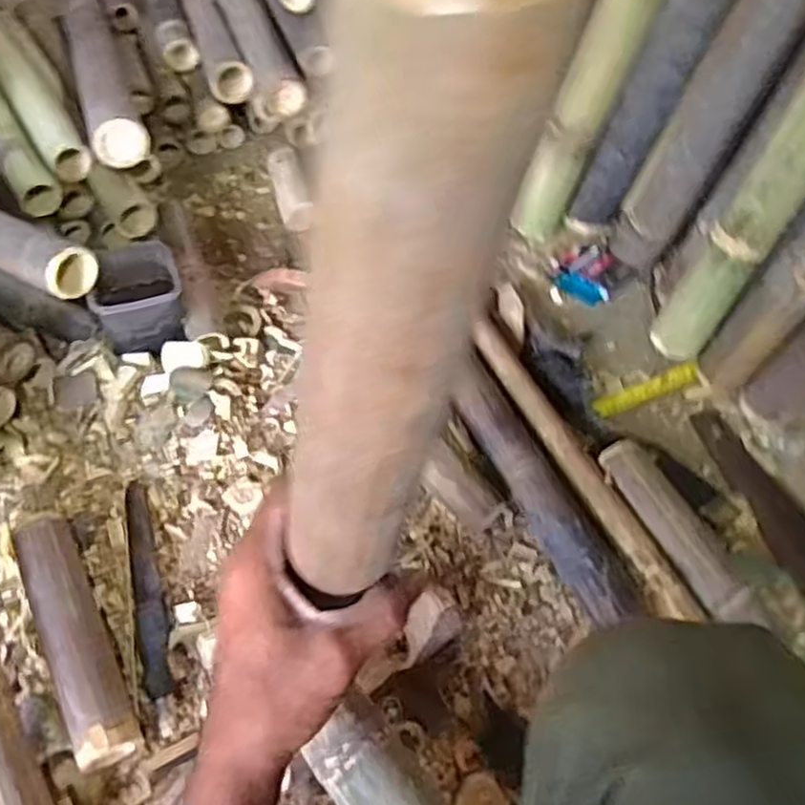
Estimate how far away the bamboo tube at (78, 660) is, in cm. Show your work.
Opposite edges: (39, 515), (115, 765)
Actual size across the line of sight ≈ 26.5 cm
Size in pixels = √((115 - 39)² + (765 - 515)²) = 261 px
Focal length ≈ 750 px
Distance from the camera = focal length × actual size / size in pixels = 750 × 26.5 / 261 = 76.1 cm
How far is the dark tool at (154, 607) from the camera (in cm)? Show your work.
Opposite edges: (140, 482), (155, 705)
Actual size across the line of sight ≈ 24.2 cm
Size in pixels = √((155 - 140)² + (705 - 482)²) = 224 px
Distance from the camera = focal length × actual size / size in pixels = 750 × 24.2 / 224 = 81.0 cm
